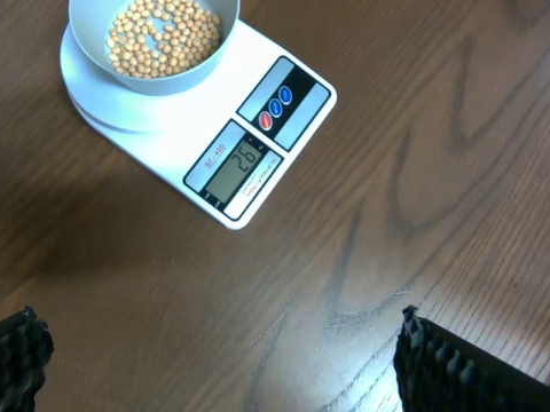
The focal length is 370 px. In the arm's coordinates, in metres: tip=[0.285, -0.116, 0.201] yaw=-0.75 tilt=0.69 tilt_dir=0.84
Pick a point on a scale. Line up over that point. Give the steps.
Scale: pixel (188, 129)
Spot straight below the gripper: (227, 307)
Offset right in the image ≈ -0.033 m
Offset up in the image ≈ 0.139 m
Image right, in the arm's axes = (cos(yaw), sin(yaw)) = (cos(-0.75), sin(-0.75)) = (0.732, -0.682)
Image up, in the arm's axes = (-sin(yaw), cos(yaw)) = (0.682, 0.732)
Move = offset right × image right + offset up × image up = -0.033 × (0.732, -0.682) + 0.139 × (0.682, 0.732) = (0.071, 0.124) m
Target = tip + move = (0.285, -0.116) + (0.071, 0.124) = (0.356, 0.008) m
Distance to move = √(0.071² + 0.124²) = 0.143 m
Already lined up (within 0.02 m)? 0.143 ≥ 0.02, so no
